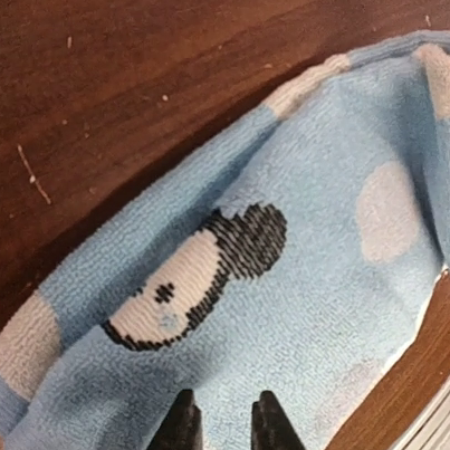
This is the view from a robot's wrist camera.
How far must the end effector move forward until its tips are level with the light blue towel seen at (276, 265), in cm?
3.7

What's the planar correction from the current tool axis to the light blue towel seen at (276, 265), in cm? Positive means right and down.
1.5, -2.3

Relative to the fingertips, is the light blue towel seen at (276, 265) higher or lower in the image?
higher

